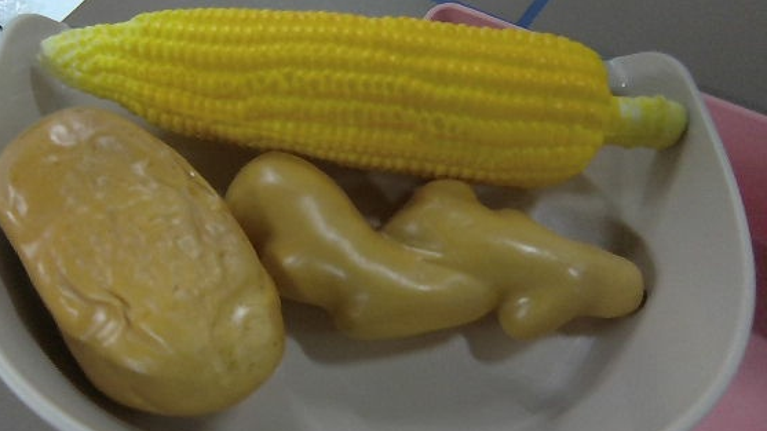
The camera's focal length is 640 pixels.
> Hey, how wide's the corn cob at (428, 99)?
I'd say 1.6 inches.
